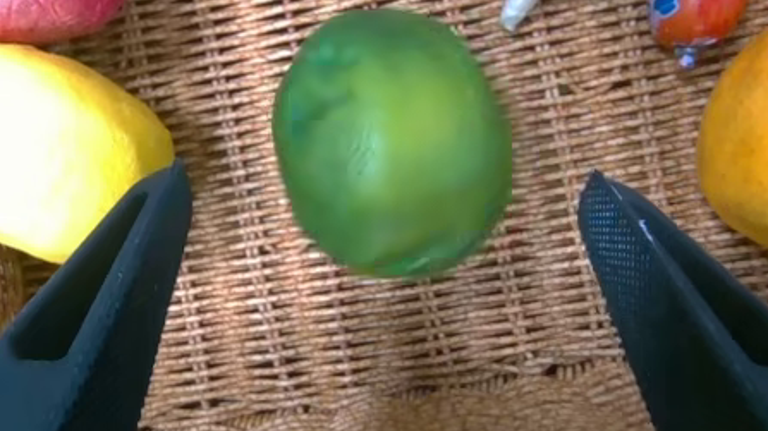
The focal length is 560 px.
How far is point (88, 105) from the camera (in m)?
0.15
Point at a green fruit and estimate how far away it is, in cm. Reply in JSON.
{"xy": [390, 124], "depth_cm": 14.4}
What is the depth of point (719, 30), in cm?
17.0
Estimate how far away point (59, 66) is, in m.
0.16
